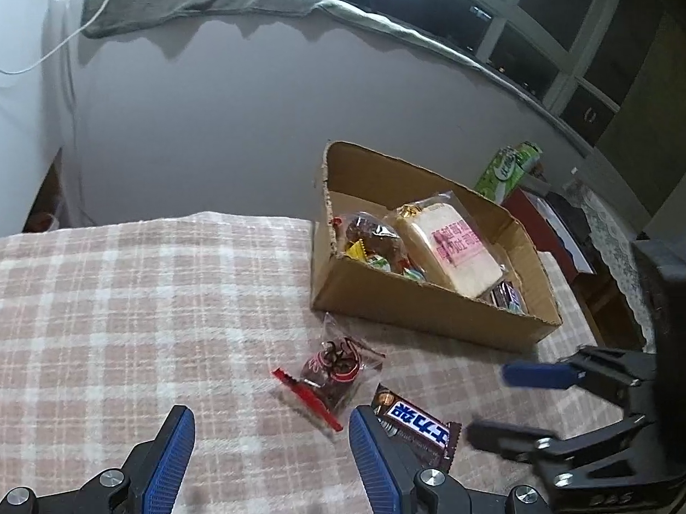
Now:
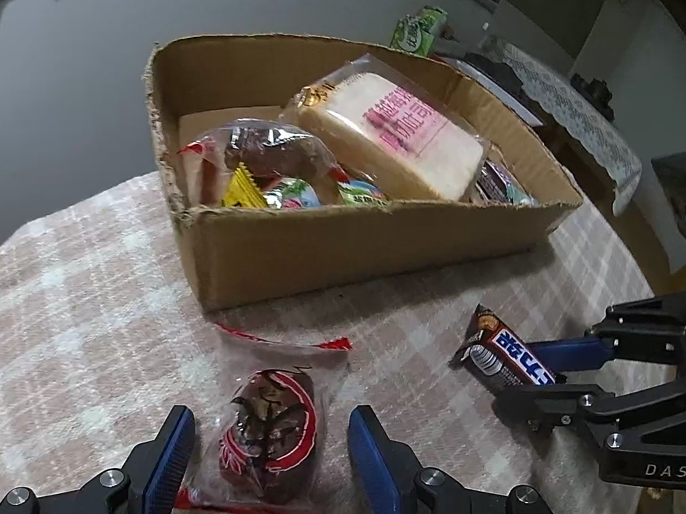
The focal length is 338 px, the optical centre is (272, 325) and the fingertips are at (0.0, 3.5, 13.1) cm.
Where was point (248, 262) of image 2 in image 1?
[351, 287]
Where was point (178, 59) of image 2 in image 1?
[338, 154]
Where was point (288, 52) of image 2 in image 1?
[403, 174]
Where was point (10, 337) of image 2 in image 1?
[189, 271]
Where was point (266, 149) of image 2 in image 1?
[372, 236]
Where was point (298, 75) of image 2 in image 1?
[404, 190]
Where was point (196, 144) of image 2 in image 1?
[338, 218]
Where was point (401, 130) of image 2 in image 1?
[451, 249]
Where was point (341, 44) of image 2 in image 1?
[437, 178]
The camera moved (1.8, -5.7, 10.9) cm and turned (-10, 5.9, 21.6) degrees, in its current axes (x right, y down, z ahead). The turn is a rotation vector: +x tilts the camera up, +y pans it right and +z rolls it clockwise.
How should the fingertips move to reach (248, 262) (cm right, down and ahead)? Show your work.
Same point in image 1: (351, 287)
Lens distortion: small
Corrected for the turn = (351, 287) rotated by (10, -5.9, -21.6) degrees = (287, 207)
Shift in y = 207 - 262 = -55 px
Pixels from centre = 207 - 325 = -118 px
Depth = (focal length · move down - pixels from centre · move ahead) / shift = (338 · (-5.7) - (-118) · 10.9) / (-55) = (-1926.6 - (-1286.2)) / (-55) = -640.4 / (-55) = 11.6 cm
Right of the camera = (x - centre x) · depth / focal length = (248 - 272) · 11.6 / 338 = -0.8 cm
Down from the camera = (y - centre y) · depth / focal length = (262 - 325) · 11.6 / 338 = -2.2 cm
From the fingertips = (right, down, depth) - fingertips = (-0.8, -2.2, 11.6) - (0.0, 3.5, 13.1) = (-0.8, -5.7, -1.5) cm
Between the fingers? no
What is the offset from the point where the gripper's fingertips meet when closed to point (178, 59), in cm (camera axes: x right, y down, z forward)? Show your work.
Same point in image 1: (338, 154)
Lens distortion: too large to triangulate
Depth by eye ≈ 15.7 cm
Right of the camera ≈ -5.9 cm
Down from the camera ≈ -16.8 cm
From the fingertips = (right, down, depth) - fingertips = (-5.9, -16.8, 15.7) - (0.0, 3.5, 13.1) = (-5.9, -20.3, 2.6) cm
Between the fingers? no
